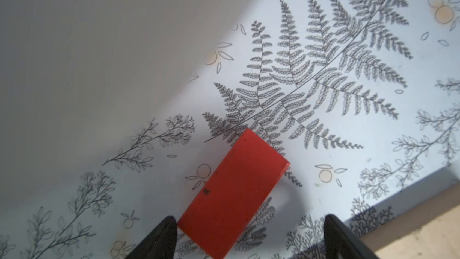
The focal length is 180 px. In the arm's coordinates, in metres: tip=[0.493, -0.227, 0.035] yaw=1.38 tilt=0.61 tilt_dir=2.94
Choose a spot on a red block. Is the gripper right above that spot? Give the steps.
Red block: at (233, 197)
Going straight down, the gripper lands at: (247, 222)
Error right in the picture: about -0.007 m
Error up in the picture: about 0.012 m
Picture right, in the arm's axes = (cos(yaw), sin(yaw)) = (cos(1.38), sin(1.38)) = (0.190, 0.982)
Picture up, in the arm's axes = (-sin(yaw), cos(yaw)) = (-0.982, 0.190)
Move = error right * picture right + error up * picture up = -0.007 * (0.190, 0.982) + 0.012 * (-0.982, 0.190) = (-0.013, -0.005) m
Target = tip + move = (0.493, -0.227) + (-0.013, -0.005) = (0.480, -0.232) m
Length of the move = sqrt((-0.013)^2 + (-0.005)^2) = 0.014 m
Lined up (within 0.02 m)? 0.014 < 0.02, so yes
